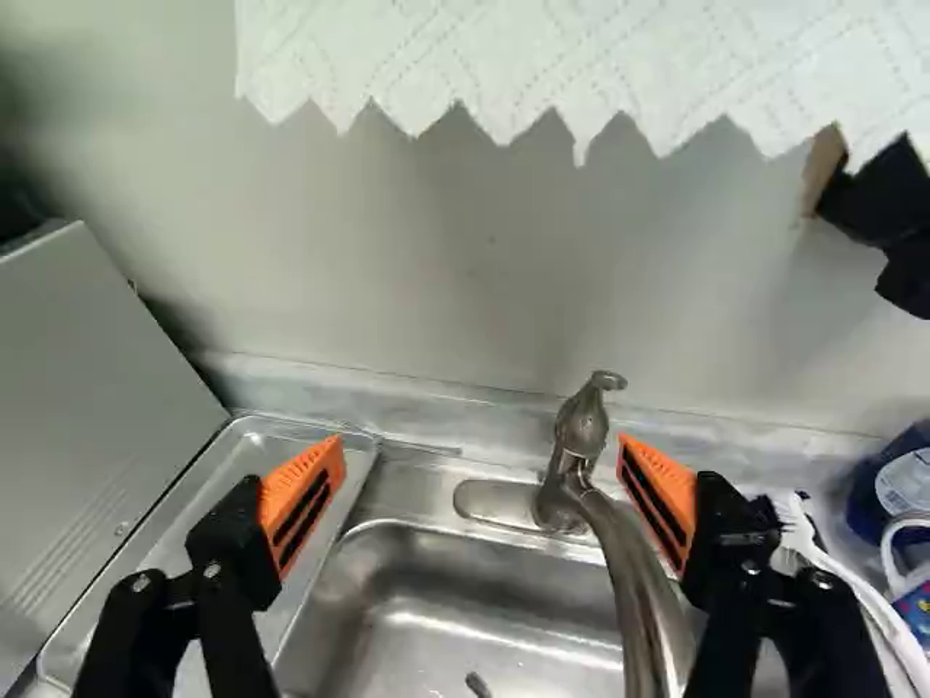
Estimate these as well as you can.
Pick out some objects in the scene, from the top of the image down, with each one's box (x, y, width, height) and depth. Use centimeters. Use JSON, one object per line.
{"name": "metal faucet", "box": [455, 371, 240, 327], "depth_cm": 18.3}
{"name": "metal tray", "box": [36, 414, 342, 283], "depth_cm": 51.2}
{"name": "stainless steel sink", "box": [276, 522, 346, 176], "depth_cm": 51.4}

